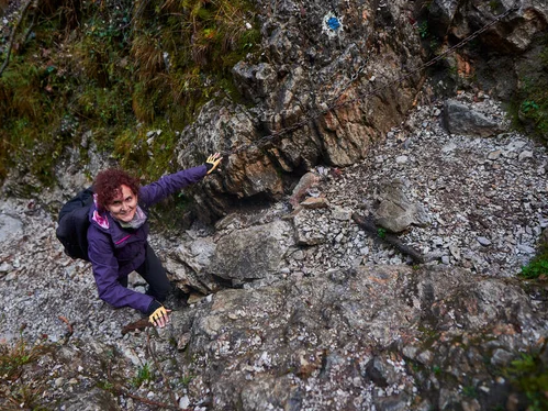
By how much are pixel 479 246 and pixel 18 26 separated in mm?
9611

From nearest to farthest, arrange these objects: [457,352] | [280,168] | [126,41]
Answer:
[457,352] < [280,168] < [126,41]

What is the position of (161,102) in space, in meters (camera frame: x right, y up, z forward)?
(-1.97, 1.80, 6.39)

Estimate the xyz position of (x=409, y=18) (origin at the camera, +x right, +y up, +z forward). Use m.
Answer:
(1.99, 2.76, 5.40)

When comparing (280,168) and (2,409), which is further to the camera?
(280,168)

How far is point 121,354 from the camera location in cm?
424

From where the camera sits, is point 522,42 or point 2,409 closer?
point 2,409

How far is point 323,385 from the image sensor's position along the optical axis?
126 inches

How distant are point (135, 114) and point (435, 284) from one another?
18.8ft

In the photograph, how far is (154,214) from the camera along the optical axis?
6560mm

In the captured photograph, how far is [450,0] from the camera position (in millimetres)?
5110

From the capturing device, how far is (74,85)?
7.42 metres

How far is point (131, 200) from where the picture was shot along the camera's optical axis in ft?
12.5

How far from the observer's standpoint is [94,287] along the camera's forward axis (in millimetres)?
5995

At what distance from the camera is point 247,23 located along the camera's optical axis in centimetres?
544

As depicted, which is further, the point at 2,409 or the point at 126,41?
the point at 126,41

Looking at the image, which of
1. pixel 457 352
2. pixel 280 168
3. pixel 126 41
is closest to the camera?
pixel 457 352

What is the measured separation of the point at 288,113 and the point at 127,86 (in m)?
3.45

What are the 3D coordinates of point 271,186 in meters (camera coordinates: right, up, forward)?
(-0.04, 0.30, 5.67)

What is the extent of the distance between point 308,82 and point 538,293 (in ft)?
12.2

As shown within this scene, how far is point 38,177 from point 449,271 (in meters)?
7.80

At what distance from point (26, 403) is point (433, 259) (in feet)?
14.2

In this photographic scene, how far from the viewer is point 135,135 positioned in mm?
6635
